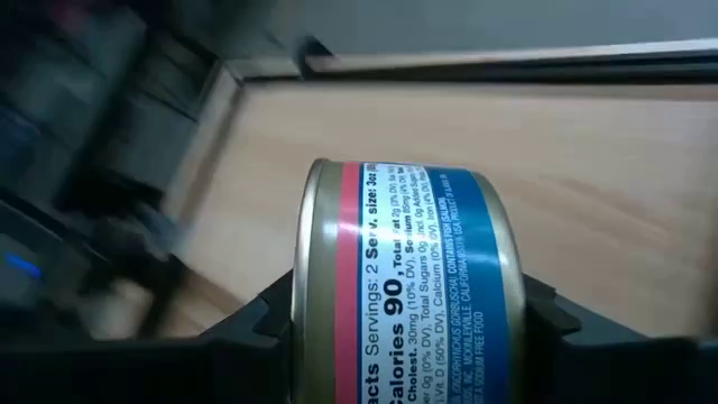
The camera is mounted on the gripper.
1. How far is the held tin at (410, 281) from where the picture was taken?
2.7 in
